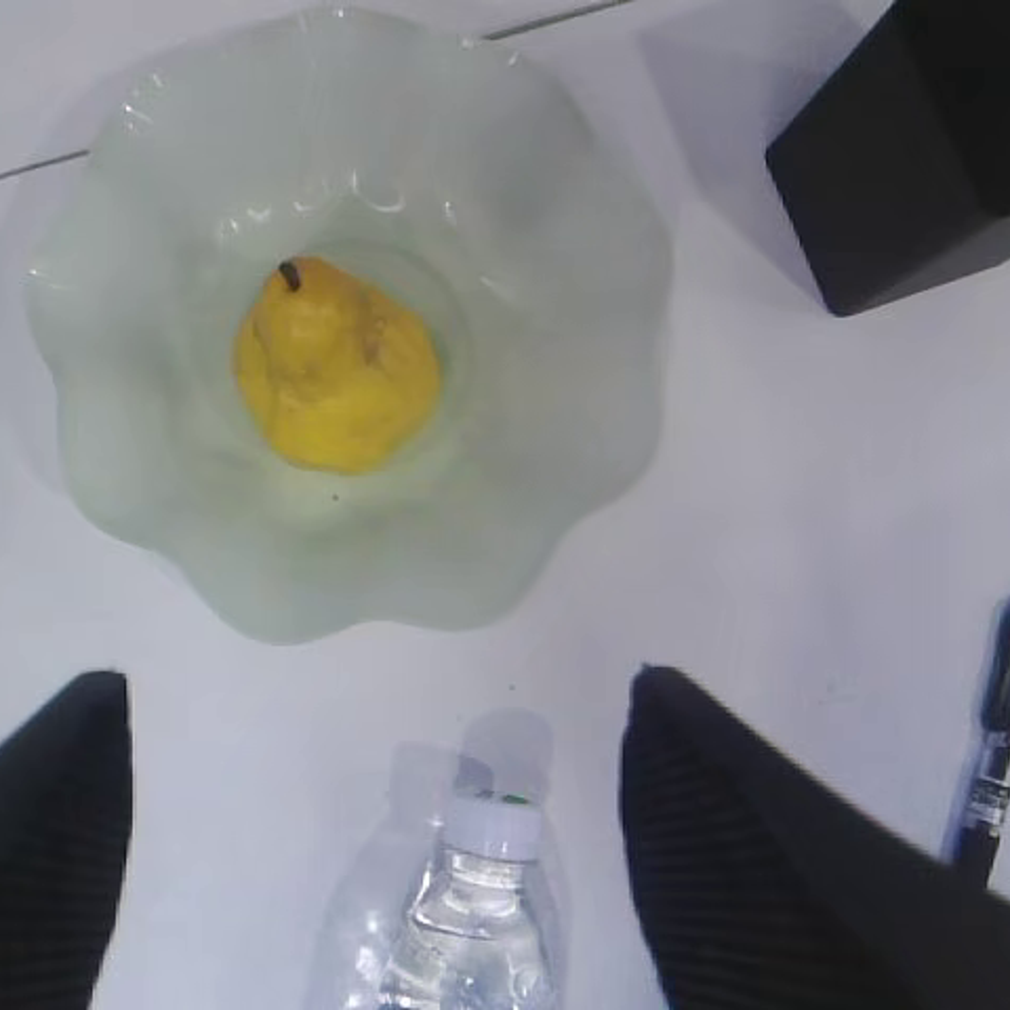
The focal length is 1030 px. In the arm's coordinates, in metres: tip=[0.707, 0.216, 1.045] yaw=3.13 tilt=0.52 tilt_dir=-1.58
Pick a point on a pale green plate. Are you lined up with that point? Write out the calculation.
Pale green plate: at (394, 148)
Where the gripper would land: (363, 666)
Error right in the picture: about 0.010 m
Error up in the picture: about 0.192 m
Picture right, in the arm's axes = (cos(yaw), sin(yaw)) = (cos(3.13), sin(3.13)) = (-1.000, 0.012)
Picture up, in the arm's axes = (-sin(yaw), cos(yaw)) = (-0.012, -1.000)
Move = error right * picture right + error up * picture up = 0.010 * (-1.000, 0.012) + 0.192 * (-0.012, -1.000) = (-0.012, -0.192) m
Target = tip + move = (0.707, 0.216) + (-0.012, -0.192) = (0.695, 0.024) m
Length of the move = sqrt((-0.012)^2 + (-0.192)^2) = 0.192 m
Lined up (within 0.02 m)? 0.192 >= 0.02, so no
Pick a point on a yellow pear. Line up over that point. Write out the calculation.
Yellow pear: at (335, 358)
Where the gripper would land: (363, 666)
Error right in the picture: about -0.010 m
Error up in the picture: about 0.098 m
Picture right, in the arm's axes = (cos(yaw), sin(yaw)) = (cos(3.13), sin(3.13)) = (-1.000, 0.012)
Picture up, in the arm's axes = (-sin(yaw), cos(yaw)) = (-0.012, -1.000)
Move = error right * picture right + error up * picture up = -0.010 * (-1.000, 0.012) + 0.098 * (-0.012, -1.000) = (0.009, -0.098) m
Target = tip + move = (0.707, 0.216) + (0.009, -0.098) = (0.716, 0.118) m
Length of the move = sqrt(0.009^2 + (-0.098)^2) = 0.098 m
Lined up to begin with (within 0.02 m)? 0.098 >= 0.02, so no
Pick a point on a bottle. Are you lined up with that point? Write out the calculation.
Bottle: at (470, 952)
Where the gripper would land: (363, 666)
Error right in the picture: about 0.038 m
Error up in the picture: about -0.098 m
Picture right, in the arm's axes = (cos(yaw), sin(yaw)) = (cos(3.13), sin(3.13)) = (-1.000, 0.012)
Picture up, in the arm's axes = (-sin(yaw), cos(yaw)) = (-0.012, -1.000)
Move = error right * picture right + error up * picture up = 0.038 * (-1.000, 0.012) + (-0.098) * (-0.012, -1.000) = (-0.037, 0.098) m
Target = tip + move = (0.707, 0.216) + (-0.037, 0.098) = (0.670, 0.314) m
Length of the move = sqrt((-0.037)^2 + 0.098^2) = 0.105 m
Lined up (within 0.02 m)? 0.105 >= 0.02, so no
